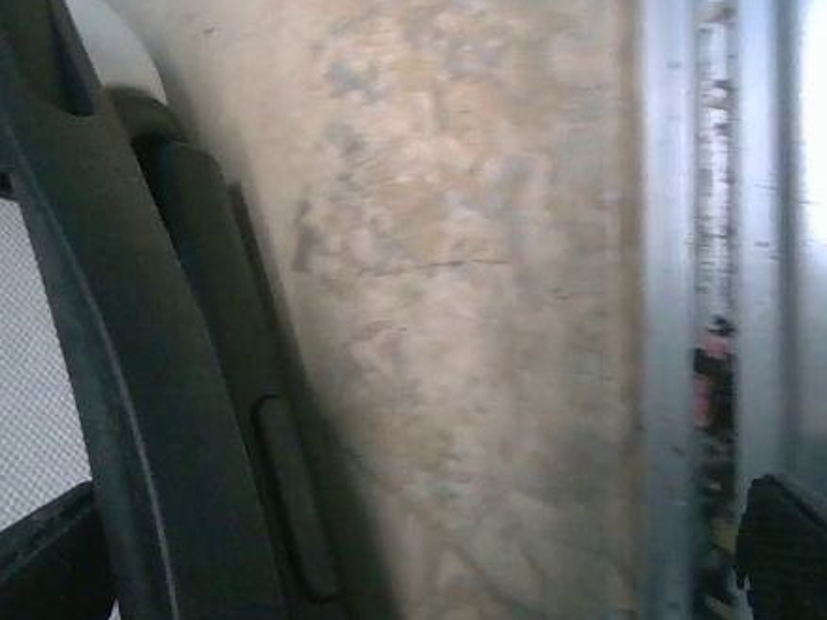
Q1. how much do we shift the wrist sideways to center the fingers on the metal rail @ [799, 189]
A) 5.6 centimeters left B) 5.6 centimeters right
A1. B

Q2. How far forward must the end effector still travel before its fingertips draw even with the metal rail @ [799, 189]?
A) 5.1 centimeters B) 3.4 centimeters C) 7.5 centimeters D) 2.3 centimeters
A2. B

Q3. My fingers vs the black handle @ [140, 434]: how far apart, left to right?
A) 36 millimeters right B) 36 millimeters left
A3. B

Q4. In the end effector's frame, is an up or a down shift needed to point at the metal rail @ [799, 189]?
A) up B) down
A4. A

